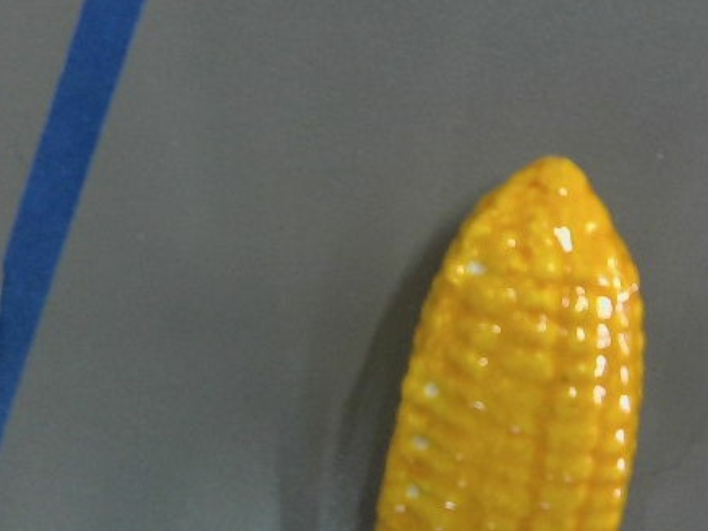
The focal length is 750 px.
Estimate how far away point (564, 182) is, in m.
0.123
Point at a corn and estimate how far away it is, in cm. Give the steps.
Location: (525, 373)
Edges: (412, 351), (642, 397)
Apparent size = sqrt((642 - 412)**2 + (397 - 351)**2) = 235 px
True size ~ 3.9 cm
Depth = focal length * true size / apparent size = 750 * 3.9 / 235 = 12.4 cm
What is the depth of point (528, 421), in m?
0.117
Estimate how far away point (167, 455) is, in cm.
15.4
